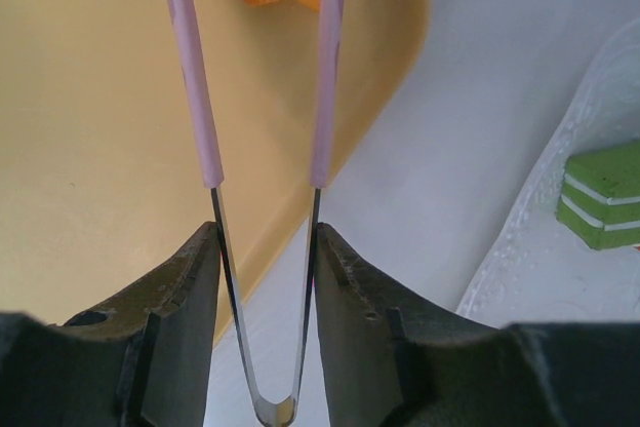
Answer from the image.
**Question:** How far ahead of your fingertips is the yellow board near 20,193, counting only the way the gripper faces? No need to be exact.
**Answer:** 0.03 meters

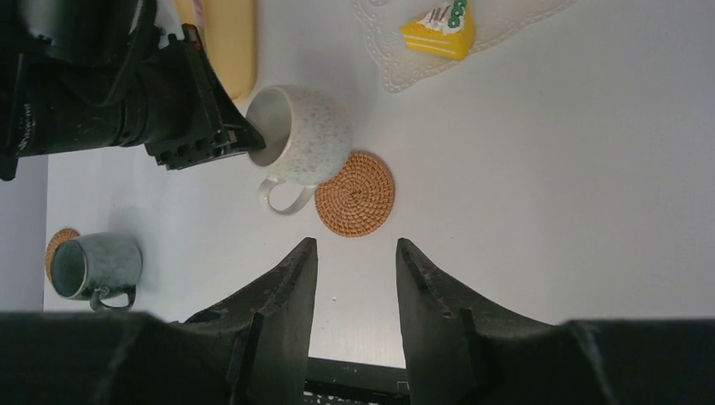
**Question:** How far ahead of your fingertips is the speckled white mug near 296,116, counting only the way the gripper faces? No need to be exact.
**Answer:** 0.17 meters

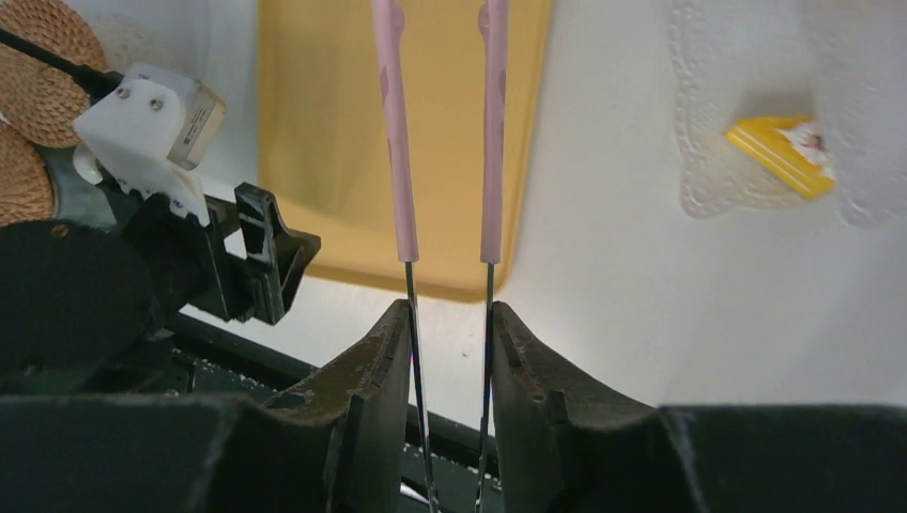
**Question:** How far ahead of your fingertips is the cork coaster near 42,100, counting only the way the gripper faces? No need to be exact.
**Answer:** 0.20 meters

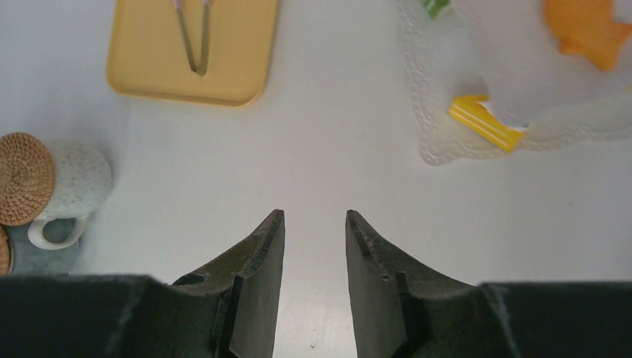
**Question:** How far ahead of your fingertips is the speckled white mug, counting only the way the gripper faces? No need to be exact.
**Answer:** 0.14 meters

